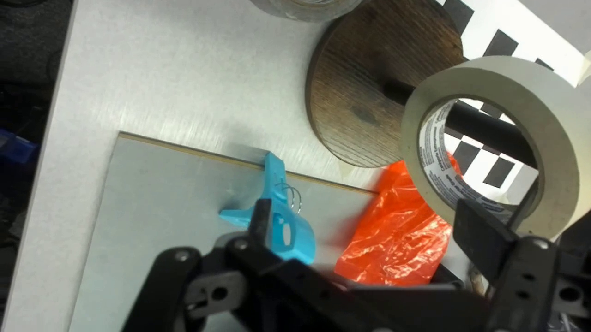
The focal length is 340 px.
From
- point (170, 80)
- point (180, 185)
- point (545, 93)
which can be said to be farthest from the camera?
point (180, 185)

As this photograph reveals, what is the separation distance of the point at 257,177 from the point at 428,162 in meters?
0.164

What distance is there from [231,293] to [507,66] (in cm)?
16.9

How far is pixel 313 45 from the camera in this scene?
300 millimetres

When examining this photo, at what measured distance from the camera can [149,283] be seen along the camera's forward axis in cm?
9.6

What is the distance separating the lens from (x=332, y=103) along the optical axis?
12.50 inches

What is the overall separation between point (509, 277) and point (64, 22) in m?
1.073

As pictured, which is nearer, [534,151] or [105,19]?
[534,151]

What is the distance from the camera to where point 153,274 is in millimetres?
100

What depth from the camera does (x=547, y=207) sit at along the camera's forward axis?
0.561 ft

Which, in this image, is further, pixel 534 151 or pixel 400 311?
pixel 534 151

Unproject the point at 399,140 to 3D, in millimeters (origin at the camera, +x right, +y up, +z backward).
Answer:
(111, 28, -367)

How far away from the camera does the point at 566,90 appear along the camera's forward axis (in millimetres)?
160

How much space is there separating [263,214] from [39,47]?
1018 millimetres

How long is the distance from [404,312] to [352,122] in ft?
0.862

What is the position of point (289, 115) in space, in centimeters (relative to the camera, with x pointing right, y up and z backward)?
(-0.7, 4.9, -32.3)

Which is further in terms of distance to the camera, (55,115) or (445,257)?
(445,257)

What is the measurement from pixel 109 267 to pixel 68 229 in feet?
0.177

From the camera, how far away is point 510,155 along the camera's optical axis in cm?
22.0

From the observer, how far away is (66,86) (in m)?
0.248

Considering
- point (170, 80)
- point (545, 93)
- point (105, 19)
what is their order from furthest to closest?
point (170, 80) → point (105, 19) → point (545, 93)

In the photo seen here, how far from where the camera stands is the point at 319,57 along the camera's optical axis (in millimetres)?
294

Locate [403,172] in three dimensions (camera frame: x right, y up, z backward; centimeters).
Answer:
(12.6, -0.7, -40.1)
